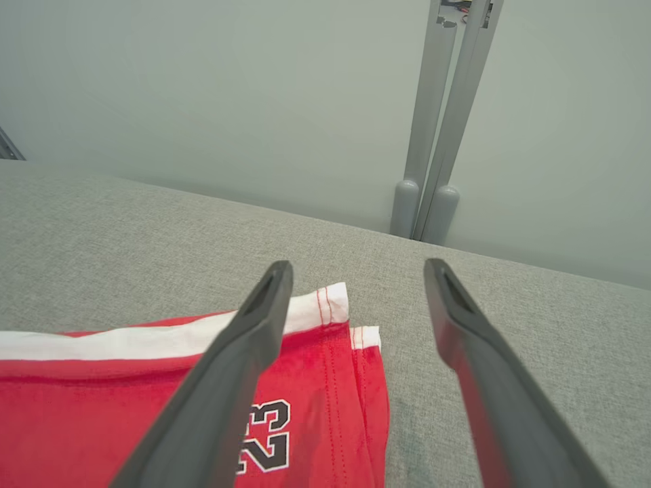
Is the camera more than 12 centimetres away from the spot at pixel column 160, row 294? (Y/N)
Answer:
Y
